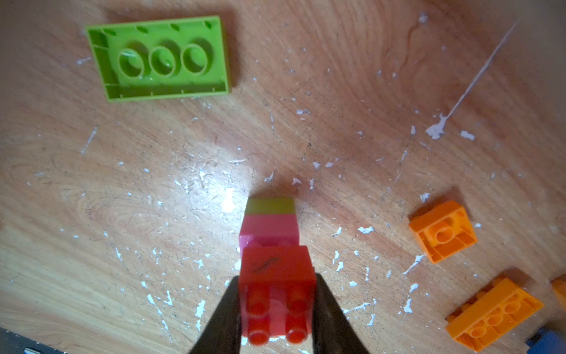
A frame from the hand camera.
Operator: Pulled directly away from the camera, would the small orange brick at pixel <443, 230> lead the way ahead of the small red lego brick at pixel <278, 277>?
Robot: yes
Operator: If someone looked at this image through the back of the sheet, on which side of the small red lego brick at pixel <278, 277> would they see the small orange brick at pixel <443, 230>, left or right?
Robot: left
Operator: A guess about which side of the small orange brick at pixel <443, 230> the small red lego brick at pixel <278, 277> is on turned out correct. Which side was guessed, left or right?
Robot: left
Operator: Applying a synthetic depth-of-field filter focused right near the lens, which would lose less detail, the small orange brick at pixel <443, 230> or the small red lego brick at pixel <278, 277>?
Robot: the small red lego brick
